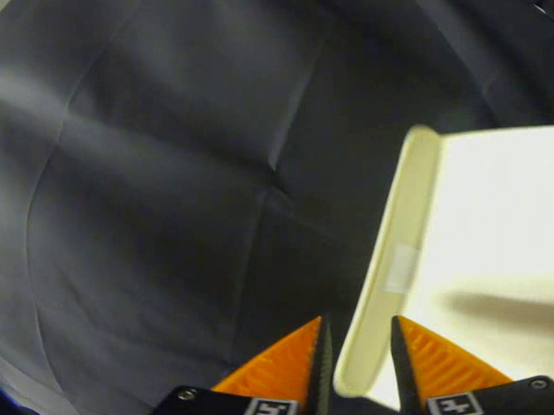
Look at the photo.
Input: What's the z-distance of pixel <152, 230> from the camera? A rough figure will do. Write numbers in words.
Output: four hundred twenty-three millimetres
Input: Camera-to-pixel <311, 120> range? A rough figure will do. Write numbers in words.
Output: four hundred forty-nine millimetres
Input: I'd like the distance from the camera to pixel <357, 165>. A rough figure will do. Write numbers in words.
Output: four hundred sixty-three millimetres
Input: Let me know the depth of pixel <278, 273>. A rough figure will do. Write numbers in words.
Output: four hundred forty-seven millimetres
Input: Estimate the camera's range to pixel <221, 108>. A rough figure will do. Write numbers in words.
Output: four hundred thirty-two millimetres
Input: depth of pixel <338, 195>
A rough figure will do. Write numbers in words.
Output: four hundred sixty millimetres
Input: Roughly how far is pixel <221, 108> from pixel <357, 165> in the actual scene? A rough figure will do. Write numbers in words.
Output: two hundred thirty-three millimetres
